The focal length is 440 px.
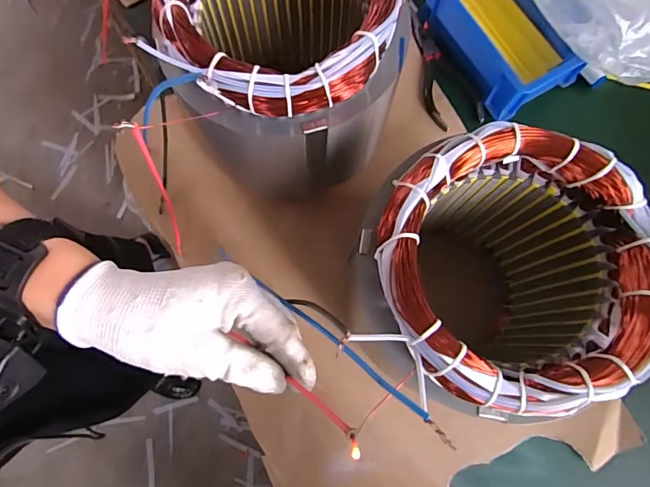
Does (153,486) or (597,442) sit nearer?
(597,442)

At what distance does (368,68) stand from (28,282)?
21.3 cm

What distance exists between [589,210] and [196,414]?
3.492 ft

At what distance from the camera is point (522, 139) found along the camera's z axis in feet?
0.715

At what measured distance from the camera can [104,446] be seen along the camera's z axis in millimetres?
1065

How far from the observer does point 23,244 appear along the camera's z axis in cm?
22.7

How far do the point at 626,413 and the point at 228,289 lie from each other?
0.327m

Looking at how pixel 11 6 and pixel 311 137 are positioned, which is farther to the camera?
pixel 11 6

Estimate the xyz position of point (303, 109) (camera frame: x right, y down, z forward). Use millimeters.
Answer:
(-12, -75, 244)

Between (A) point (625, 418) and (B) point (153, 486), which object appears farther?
(B) point (153, 486)

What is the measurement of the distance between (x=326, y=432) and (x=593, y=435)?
8.07 inches

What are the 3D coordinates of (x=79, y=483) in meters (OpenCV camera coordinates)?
(-0.607, 0.595, 1.077)

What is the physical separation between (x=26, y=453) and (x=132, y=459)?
25.8cm

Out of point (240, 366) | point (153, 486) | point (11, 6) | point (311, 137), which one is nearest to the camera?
point (240, 366)

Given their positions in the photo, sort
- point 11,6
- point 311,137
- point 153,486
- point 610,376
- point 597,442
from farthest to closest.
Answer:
point 11,6, point 153,486, point 597,442, point 311,137, point 610,376

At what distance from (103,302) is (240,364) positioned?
0.078 m

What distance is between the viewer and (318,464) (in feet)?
1.236

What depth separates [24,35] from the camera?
140.9 centimetres

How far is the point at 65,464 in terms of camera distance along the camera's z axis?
3.531 ft

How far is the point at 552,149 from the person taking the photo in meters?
0.220

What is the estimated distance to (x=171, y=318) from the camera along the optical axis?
8.78 inches

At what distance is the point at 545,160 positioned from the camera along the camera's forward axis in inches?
8.99

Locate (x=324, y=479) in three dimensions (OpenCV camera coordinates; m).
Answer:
(-0.001, 0.203, 0.376)
